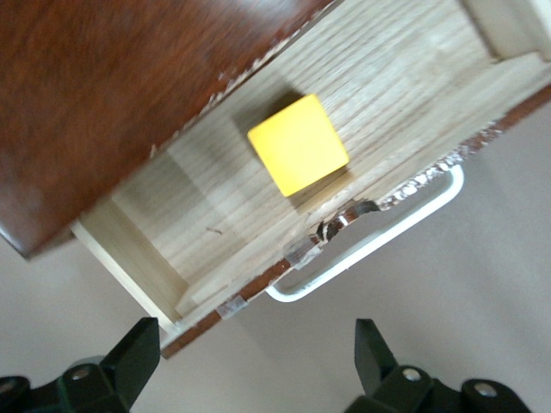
From this vantage point, how far off is point (415, 62)? -> 23.8 cm
i need the depth for point (108, 239) -> 23.7 cm
Identify the one closer to the camera: point (123, 196) or point (502, 321). -> point (123, 196)
Less than 82 cm between the lens and point (438, 231)? Yes or no? -> yes
